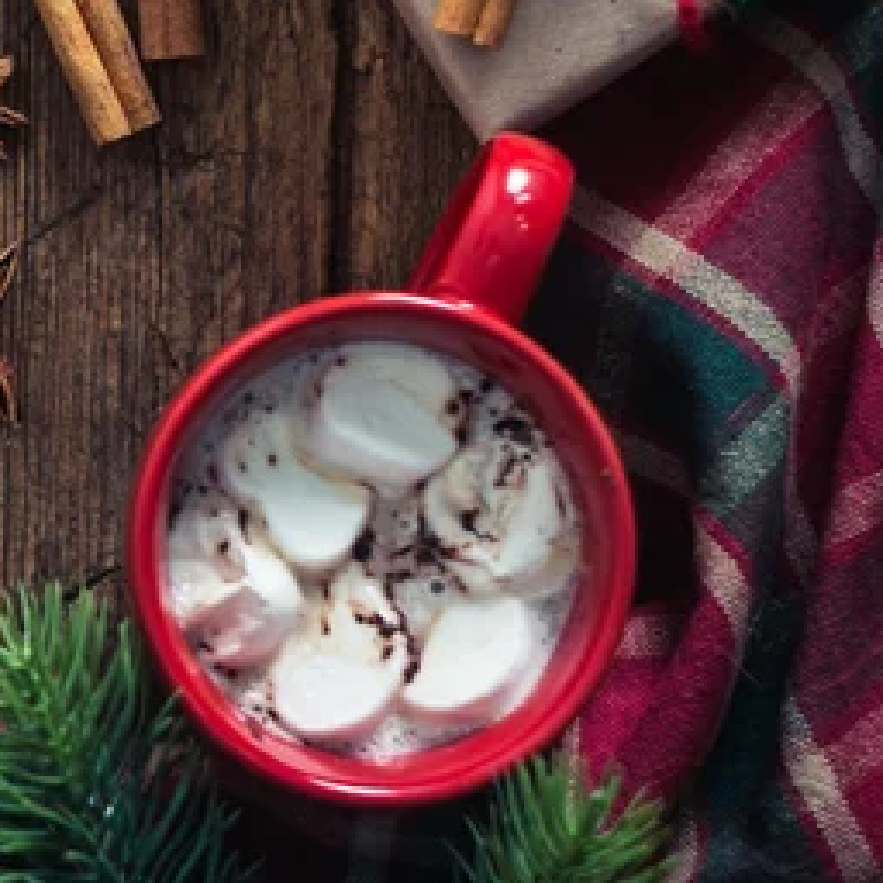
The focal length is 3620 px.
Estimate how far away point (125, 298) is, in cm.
67.6
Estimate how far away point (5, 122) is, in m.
0.67
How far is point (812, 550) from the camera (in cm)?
65.2
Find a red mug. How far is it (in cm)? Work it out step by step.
Position in the image: (494, 346)
Endpoints: (322, 795), (522, 139)
Size in pixels = √((522 − 322)² + (795 − 139)²) = 686 px
True size ≈ 11.6 cm
Distance = focal length × true size / size in pixels = 3620 × 11.6 / 686 = 61.2 cm
